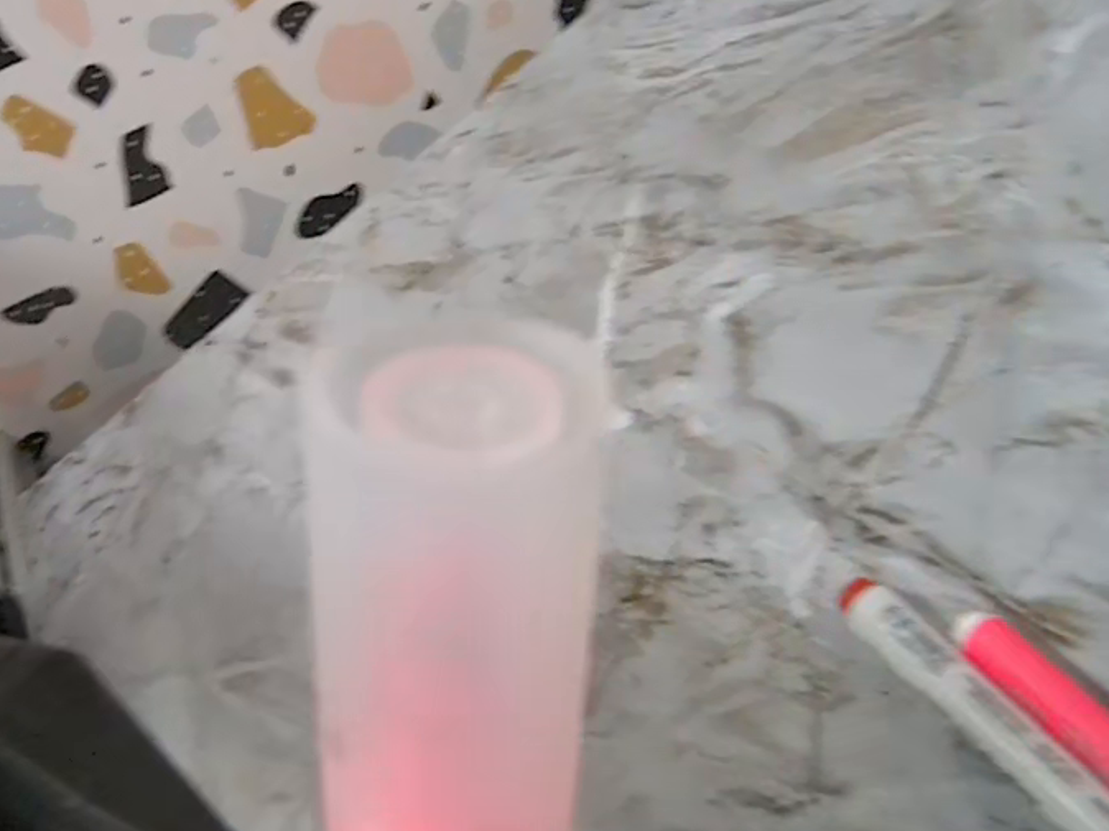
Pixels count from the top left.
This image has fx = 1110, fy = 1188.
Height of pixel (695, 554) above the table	0 inches
